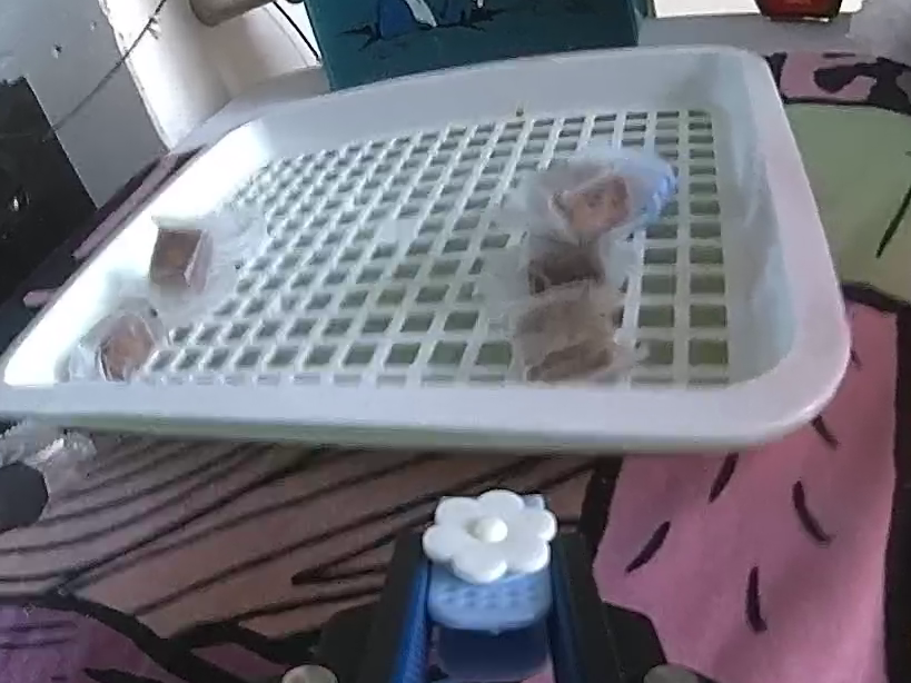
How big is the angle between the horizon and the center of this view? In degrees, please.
38

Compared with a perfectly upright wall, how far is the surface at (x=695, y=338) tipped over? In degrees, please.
87

